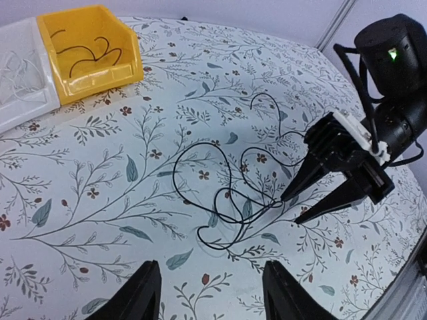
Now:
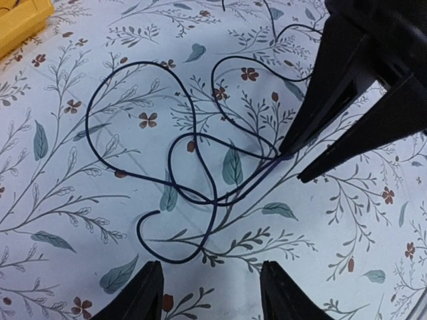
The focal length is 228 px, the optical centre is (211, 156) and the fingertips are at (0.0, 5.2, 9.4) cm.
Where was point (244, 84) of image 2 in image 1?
[257, 164]
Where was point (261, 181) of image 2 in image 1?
[262, 220]
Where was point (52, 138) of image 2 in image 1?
[141, 170]
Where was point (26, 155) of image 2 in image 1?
[120, 176]
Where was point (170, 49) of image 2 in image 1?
[217, 133]
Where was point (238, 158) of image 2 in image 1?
[251, 205]
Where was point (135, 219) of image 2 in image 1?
[194, 228]
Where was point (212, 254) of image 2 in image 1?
[233, 254]
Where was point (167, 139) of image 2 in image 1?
[214, 188]
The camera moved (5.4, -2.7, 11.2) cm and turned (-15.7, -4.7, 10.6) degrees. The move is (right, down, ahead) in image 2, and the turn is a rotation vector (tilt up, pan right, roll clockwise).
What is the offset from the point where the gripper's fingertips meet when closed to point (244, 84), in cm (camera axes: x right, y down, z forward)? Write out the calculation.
In image 1: (257, 164)
Lens distortion: small
Without the rotation = (257, 164) rotated by (15.7, 4.7, -10.6) degrees = (274, 89)
Disparity in x = 274 - 244 = 30 px
Pixels from centre = 274 - 211 = 63 px
Depth = (focal length * move right - pixels from centre * move ahead) / disparity = (228 * 5.4 - 63 * 11.2) / 30 = (1231.2 - 705.6) / 30 = 525.6 / 30 = 17.5 cm
Right of the camera: about 2.6 cm
Down from the camera: about -5.8 cm
Offset = (right, down, depth) - fingertips = (2.6, -5.8, 17.5) - (0.0, 5.2, 9.4) = (2.6, -11.0, 8.1) cm
Would closing now pinch that exact spot? no
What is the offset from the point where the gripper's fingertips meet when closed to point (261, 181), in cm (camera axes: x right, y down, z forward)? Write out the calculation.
In image 1: (262, 220)
Lens distortion: too large to triangulate
Depth: about 14.9 cm
Right of the camera = (x - centre x) * depth / focal length = (261 - 211) * 14.9 / 228 = 3.3 cm
Down from the camera = (y - centre y) * depth / focal length = (181 - 156) * 14.9 / 228 = 1.6 cm
Offset = (right, down, depth) - fingertips = (3.3, 1.6, 14.9) - (0.0, 5.2, 9.4) = (3.3, -3.6, 5.5) cm
Would closing now pinch that exact spot? no
